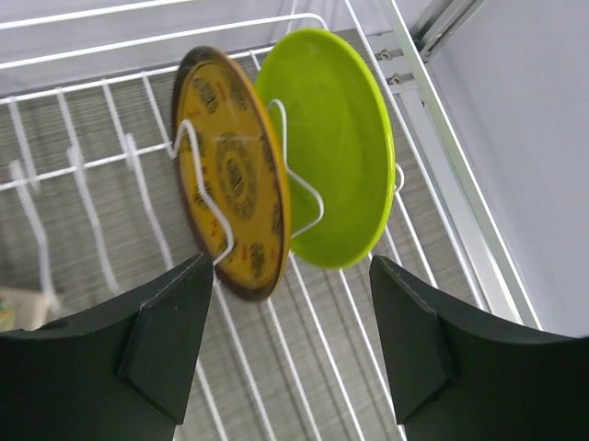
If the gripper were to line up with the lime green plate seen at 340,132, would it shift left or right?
Right, that's it.
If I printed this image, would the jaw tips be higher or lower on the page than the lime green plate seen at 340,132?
In the image, the jaw tips appear lower than the lime green plate seen at 340,132.
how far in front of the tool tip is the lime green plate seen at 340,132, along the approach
That'd be 9.8 centimetres.
